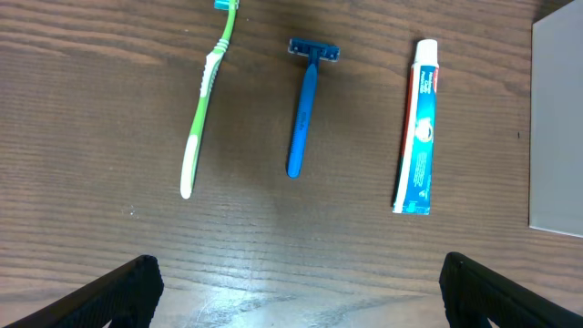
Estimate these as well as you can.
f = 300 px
please estimate depth for the surface at 420,58
No need to be exact.
=> Close to 0.24m.
Please determine how far apart the surface at 491,297 and the surface at 420,58 are. No need to be exact.
=> Around 0.22m, point to point.
Which one is less deep in the scene, the surface at 369,14 or the surface at 491,297?
=> The closer one is the surface at 491,297.
From the camera, how far is the surface at 485,158? No need to be exact.
=> Approximately 0.26m.
